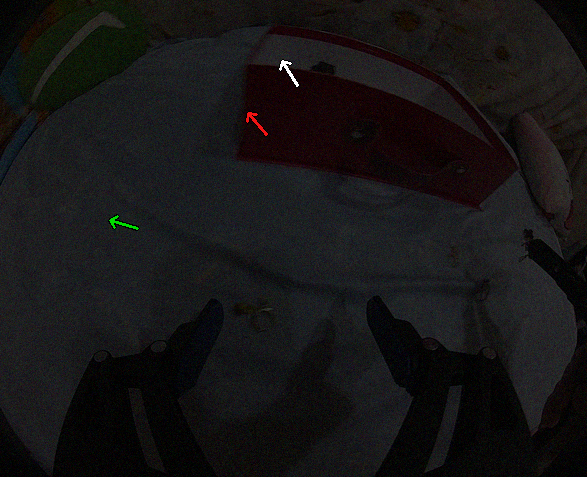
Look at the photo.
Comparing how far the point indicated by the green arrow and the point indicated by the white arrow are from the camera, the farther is the point indicated by the white arrow.
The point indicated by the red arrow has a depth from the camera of 15.5 centimeters.
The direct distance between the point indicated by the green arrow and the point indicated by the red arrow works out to 14.4 centimeters.
